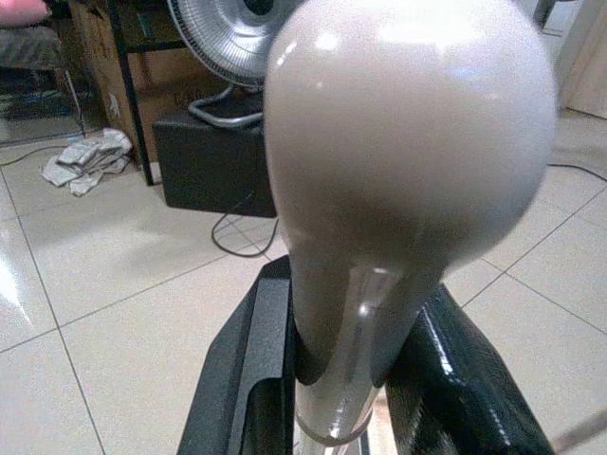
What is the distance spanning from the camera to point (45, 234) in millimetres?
1068

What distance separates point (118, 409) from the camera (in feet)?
2.360

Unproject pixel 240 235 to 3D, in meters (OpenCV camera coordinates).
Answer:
(-0.193, 0.022, 1.125)

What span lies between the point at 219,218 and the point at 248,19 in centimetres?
55.7

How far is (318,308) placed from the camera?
0.061 metres

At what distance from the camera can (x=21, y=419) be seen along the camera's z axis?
2.287 feet

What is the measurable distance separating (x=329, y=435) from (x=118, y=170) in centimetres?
141.7

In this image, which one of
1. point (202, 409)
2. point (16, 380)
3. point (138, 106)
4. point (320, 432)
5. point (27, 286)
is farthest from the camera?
point (138, 106)

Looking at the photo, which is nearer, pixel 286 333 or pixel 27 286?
pixel 286 333

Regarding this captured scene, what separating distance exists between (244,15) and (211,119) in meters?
0.275

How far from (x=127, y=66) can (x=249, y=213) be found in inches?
21.52

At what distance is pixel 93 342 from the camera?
2.702ft

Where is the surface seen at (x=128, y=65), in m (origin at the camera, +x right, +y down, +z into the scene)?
(-0.511, -0.466, 1.098)

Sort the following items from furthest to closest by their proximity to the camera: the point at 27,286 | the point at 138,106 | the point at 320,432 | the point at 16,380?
1. the point at 138,106
2. the point at 27,286
3. the point at 16,380
4. the point at 320,432

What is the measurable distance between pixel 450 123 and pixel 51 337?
99.4 cm

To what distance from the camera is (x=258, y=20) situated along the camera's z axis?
3.279 feet

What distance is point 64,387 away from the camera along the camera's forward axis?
2.447 ft

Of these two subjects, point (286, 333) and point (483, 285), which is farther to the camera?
point (483, 285)

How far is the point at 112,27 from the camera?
102.2 centimetres

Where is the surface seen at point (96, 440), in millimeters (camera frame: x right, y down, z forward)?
(-372, 376, 678)

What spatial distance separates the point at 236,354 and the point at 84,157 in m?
1.415

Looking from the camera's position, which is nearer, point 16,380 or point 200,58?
point 16,380

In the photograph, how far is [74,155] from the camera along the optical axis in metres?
1.277
